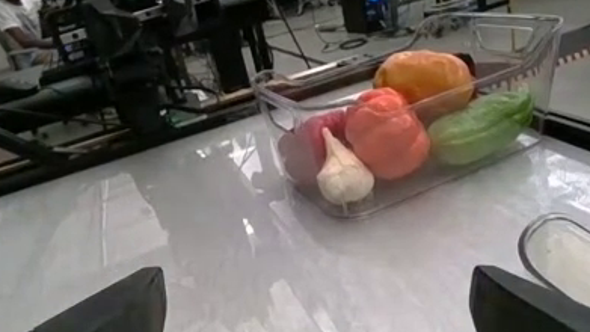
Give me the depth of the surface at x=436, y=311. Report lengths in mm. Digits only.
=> 301
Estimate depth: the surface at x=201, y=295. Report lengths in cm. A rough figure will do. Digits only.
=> 36
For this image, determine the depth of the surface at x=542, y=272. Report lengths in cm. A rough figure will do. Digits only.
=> 31
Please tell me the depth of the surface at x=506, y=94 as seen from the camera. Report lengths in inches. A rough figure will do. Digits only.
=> 18
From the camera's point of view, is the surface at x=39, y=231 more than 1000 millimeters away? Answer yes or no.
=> No
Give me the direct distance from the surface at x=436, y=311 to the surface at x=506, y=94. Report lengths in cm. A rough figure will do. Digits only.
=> 24
